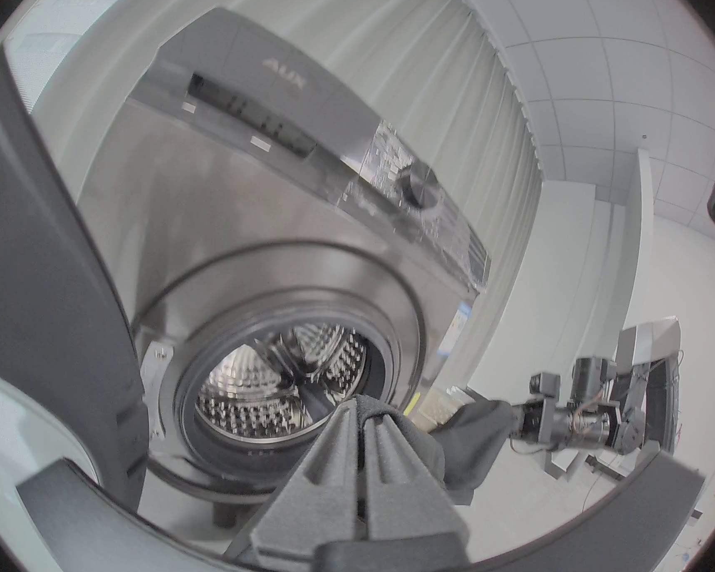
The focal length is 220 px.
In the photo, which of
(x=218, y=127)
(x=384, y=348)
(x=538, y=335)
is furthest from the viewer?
(x=538, y=335)

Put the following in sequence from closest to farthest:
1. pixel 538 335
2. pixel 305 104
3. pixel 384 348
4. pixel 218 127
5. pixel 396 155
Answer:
pixel 218 127
pixel 305 104
pixel 396 155
pixel 384 348
pixel 538 335

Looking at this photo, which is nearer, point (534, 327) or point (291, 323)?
point (291, 323)

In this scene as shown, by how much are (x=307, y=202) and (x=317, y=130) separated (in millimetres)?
63

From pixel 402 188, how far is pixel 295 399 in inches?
23.04

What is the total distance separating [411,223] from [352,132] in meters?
0.120

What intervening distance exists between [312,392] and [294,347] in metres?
0.130

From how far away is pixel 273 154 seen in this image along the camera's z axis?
15.3cm

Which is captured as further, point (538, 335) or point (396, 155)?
point (538, 335)

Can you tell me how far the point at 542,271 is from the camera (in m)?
1.927

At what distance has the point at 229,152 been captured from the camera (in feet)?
0.443

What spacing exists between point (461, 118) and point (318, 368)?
1407mm

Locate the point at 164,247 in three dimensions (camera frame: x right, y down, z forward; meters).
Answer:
(-0.149, -0.030, 0.131)

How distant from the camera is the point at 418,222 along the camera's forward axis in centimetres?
25.0

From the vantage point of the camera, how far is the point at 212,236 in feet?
0.490

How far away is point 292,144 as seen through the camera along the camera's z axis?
0.157 metres

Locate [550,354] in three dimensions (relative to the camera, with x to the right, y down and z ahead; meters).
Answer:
(1.934, 0.684, 1.655)

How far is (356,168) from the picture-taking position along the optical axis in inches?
7.31

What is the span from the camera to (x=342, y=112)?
0.552 ft

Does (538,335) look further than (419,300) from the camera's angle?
Yes

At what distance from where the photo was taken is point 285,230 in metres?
0.180

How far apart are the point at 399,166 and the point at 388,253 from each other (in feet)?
0.332

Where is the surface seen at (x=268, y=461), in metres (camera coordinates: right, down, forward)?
(-0.152, 0.300, 0.287)
